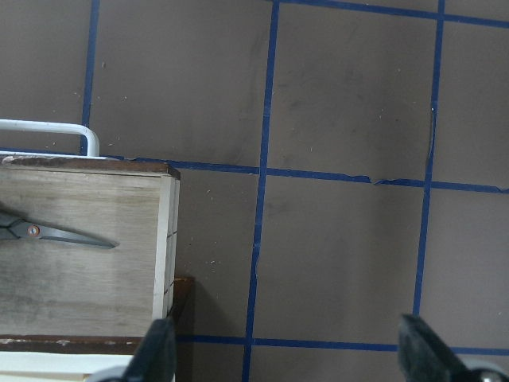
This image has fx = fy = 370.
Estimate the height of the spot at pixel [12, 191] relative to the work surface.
roughly 12.2 centimetres
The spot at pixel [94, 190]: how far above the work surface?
roughly 12.3 centimetres
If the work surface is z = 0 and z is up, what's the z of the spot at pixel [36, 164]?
roughly 18.6 centimetres
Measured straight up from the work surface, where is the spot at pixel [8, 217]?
roughly 13.1 centimetres
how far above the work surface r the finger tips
roughly 35.4 centimetres
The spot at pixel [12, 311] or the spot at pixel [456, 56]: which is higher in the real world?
the spot at pixel [12, 311]
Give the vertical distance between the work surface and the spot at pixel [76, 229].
roughly 12.4 centimetres
